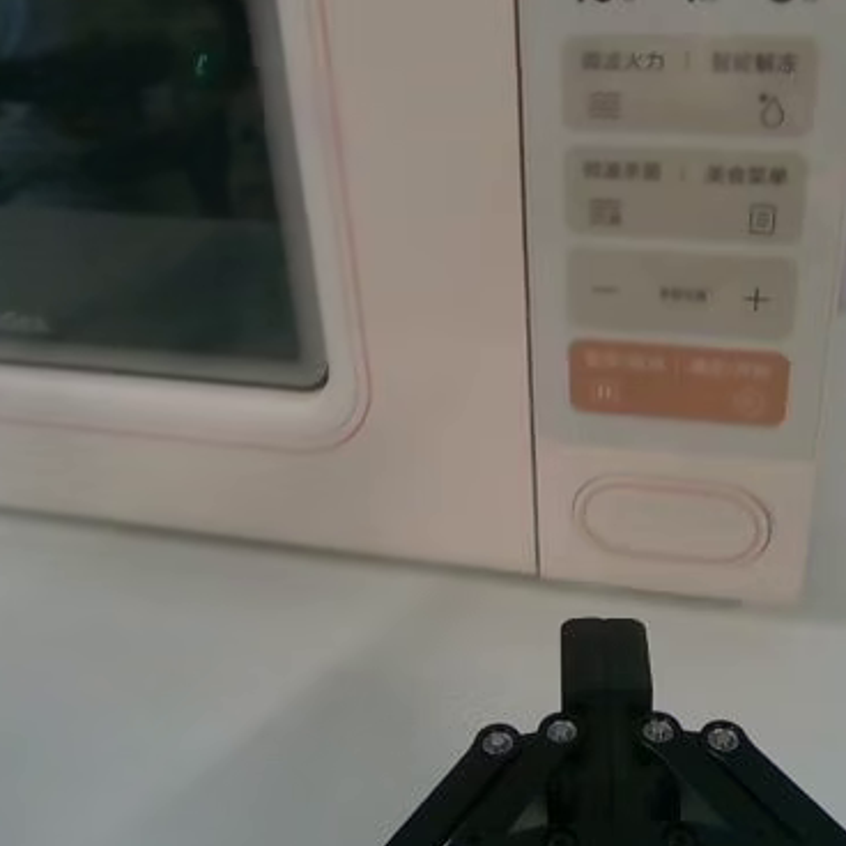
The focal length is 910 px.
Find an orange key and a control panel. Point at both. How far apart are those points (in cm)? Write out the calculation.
Orange key: pixel (674, 385), depth: about 24.6 cm
Control panel: pixel (679, 187), depth: about 22.2 cm
Offset in the image plane: about 5.0 cm
Depth offset = 24.6 - 22.2 = 2.4 cm
Total distance = sqrt(offset in the image plane^2 + depth offset^2) = sqrt(5.0^2 + 2.4^2) = 5.5 cm
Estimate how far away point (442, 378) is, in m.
0.26
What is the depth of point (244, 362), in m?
0.28
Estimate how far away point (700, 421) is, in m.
0.25
